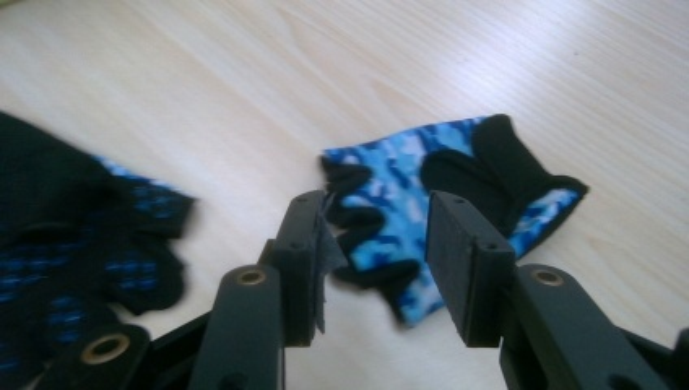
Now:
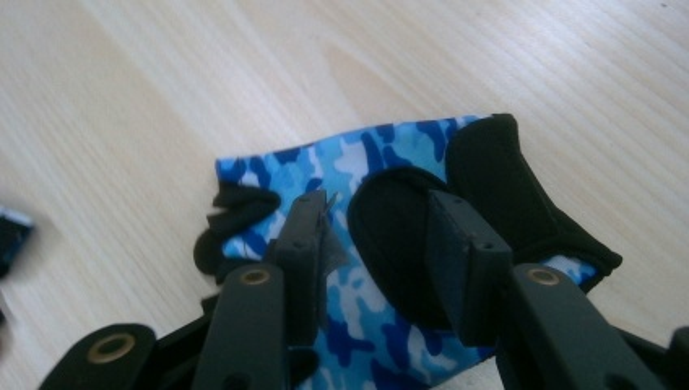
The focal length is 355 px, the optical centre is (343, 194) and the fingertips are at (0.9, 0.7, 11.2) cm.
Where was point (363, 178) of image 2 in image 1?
[423, 156]
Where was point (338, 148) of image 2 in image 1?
[403, 139]
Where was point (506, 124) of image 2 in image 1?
[504, 120]
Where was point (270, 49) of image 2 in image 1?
[336, 85]
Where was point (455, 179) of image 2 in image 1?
[479, 155]
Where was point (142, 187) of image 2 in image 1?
[265, 175]
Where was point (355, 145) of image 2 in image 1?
[413, 137]
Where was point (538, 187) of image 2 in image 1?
[533, 155]
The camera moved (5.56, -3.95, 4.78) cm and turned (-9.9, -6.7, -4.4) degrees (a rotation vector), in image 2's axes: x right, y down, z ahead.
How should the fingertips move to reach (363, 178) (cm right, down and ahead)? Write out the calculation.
Same point in image 1: (423, 156)
Lens distortion: small
With the camera's turn undone = (423, 156) rotated by (9.9, 6.7, 4.4) degrees = (477, 98)
Disparity in x = 477 − 363 = 114 px
Pixels from centre = 477 − 343 = 134 px
Depth = (focal length × move right − pixels from centre × move ahead) ÷ disparity = (355 × 5.56 − 134 × 4.78) ÷ 114 = (1973.8 − 640.52) ÷ 114 = 1333.28 ÷ 114 = 11.7 cm
Right of the camera = (x − centre x) × depth ÷ focal length = (363 − 343) × 11.7 ÷ 355 = 0.7 cm
Down from the camera = (y − centre y) × depth ÷ focal length = (178 − 194) × 11.7 ÷ 355 = -0.5 cm
Offset = (right, down, depth) − fingertips = (0.7, -0.5, 11.7) − (0.9, 0.7, 11.2) = (-0.2, -1.2, 0.5) cm
Is that point where the fingertips would close? maybe
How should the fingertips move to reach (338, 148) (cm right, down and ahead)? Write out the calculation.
Same point in image 1: (403, 139)
Lens distortion: small
With the camera's turn undone = (403, 139) rotated by (9.9, 6.7, 4.4) degrees = (457, 78)
Disparity in x = 457 − 338 = 119 px
Pixels from centre = 457 − 343 = 114 px
Depth = (focal length × move right − pixels from centre × move ahead) ÷ disparity = (355 × 5.56 − 114 × 4.78) ÷ 119 = (1973.8 − 544.92) ÷ 119 = 1428.88 ÷ 119 = 12.0 cm
Right of the camera = (x − centre x) × depth ÷ focal length = (338 − 343) × 12.0 ÷ 355 = -0.2 cm
Down from the camera = (y − centre y) × depth ÷ focal length = (148 − 194) × 12.0 ÷ 355 = -1.6 cm
Offset = (right, down, depth) − fingertips = (-0.2, -1.6, 12.0) − (0.9, 0.7, 11.2) = (-1.1, -2.3, 0.8) cm
Is that point where the fingertips would close? no
